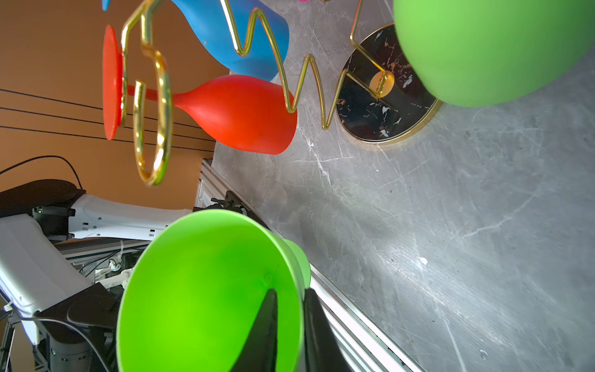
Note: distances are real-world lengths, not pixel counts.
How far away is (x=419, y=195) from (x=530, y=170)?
0.10 metres

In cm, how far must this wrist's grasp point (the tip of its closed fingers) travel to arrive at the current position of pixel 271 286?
5.0

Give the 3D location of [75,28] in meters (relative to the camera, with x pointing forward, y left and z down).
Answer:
(0.459, 0.473, -0.313)

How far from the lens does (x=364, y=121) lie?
315 mm

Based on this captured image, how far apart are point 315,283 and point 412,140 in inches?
11.41

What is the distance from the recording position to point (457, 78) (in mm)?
106

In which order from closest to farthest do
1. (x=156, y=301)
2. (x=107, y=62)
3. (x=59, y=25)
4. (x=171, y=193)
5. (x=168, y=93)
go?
1. (x=168, y=93)
2. (x=156, y=301)
3. (x=107, y=62)
4. (x=59, y=25)
5. (x=171, y=193)

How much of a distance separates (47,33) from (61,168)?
286 mm

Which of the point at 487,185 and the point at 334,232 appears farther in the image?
the point at 334,232

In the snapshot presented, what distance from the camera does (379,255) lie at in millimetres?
316

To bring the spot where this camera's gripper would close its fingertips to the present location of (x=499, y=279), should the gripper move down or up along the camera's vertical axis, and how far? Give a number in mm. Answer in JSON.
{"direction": "down", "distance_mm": 51}

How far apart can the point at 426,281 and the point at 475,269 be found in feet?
0.18

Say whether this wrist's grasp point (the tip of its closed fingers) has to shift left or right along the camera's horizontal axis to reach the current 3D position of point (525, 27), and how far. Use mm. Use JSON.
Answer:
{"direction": "right", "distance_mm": 90}

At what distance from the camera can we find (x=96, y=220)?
37.8 cm

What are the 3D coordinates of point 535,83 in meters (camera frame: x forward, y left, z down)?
(0.111, -0.130, -0.048)

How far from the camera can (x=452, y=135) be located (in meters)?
0.26

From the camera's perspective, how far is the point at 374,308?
1.049 feet

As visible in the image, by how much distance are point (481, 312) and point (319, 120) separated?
0.34 meters

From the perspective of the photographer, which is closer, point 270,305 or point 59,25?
point 270,305

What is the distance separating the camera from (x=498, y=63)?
0.09 m

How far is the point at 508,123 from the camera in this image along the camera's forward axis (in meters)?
0.22

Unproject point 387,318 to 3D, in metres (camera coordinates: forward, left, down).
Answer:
(0.307, -0.143, 0.191)

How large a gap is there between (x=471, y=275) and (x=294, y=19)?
1.699 feet

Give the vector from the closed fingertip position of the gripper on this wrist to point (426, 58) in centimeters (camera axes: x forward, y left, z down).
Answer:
(0.8, -6.8, -10.6)

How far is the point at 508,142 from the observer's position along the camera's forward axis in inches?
8.79

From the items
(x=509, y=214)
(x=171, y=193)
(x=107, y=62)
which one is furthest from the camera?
(x=171, y=193)

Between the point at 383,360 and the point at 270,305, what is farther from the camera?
the point at 383,360
